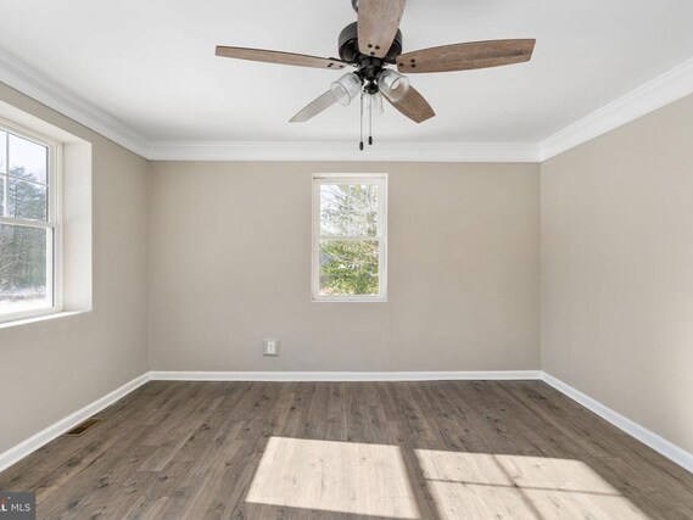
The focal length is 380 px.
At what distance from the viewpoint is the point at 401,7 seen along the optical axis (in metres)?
1.24

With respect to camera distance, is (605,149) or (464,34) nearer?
(464,34)

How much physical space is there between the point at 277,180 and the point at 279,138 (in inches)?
17.0

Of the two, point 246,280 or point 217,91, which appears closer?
point 217,91

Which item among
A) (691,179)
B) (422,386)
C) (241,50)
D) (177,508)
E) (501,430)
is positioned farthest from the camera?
(422,386)

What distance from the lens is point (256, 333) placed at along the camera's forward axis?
3795 millimetres

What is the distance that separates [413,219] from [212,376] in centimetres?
259

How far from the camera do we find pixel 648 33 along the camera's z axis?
1957mm

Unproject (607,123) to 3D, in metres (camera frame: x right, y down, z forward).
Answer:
(2.03, -1.06, 2.95)

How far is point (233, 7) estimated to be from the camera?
1.73 meters

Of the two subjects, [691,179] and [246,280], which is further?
[246,280]

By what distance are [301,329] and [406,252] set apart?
132cm

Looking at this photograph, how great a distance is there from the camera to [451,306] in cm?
384

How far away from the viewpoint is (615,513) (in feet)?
6.22

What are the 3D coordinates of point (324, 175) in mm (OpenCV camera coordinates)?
(-230, -868, 3872)

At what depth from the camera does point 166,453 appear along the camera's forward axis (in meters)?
2.38

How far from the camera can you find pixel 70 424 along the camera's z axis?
8.84 feet

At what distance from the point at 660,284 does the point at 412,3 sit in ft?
7.70

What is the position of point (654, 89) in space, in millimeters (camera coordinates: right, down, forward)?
(2034, -1127, 2510)

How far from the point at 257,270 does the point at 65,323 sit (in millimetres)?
1630

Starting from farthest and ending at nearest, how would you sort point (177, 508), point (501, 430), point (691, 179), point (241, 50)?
point (501, 430), point (691, 179), point (177, 508), point (241, 50)

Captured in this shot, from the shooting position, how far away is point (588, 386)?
10.5 ft

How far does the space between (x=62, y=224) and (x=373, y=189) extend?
2.76 m
